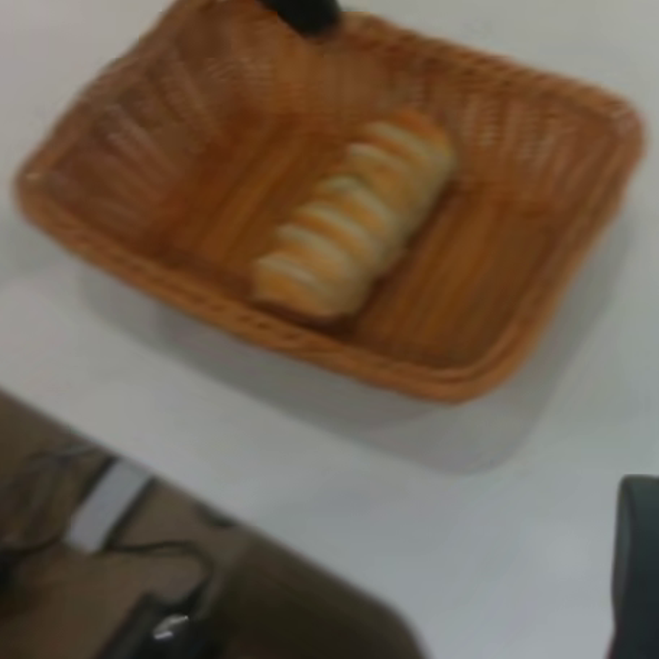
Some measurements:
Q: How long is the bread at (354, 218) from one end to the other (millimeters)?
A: Somewhere around 135 millimeters.
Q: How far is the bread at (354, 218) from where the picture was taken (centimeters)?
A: The depth is 47.1 centimeters.
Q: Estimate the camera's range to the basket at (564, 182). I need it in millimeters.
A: Estimated at 502 millimeters.
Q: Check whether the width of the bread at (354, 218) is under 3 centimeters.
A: No.
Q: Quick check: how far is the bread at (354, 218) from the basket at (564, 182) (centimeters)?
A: Somewhere around 12.3 centimeters.
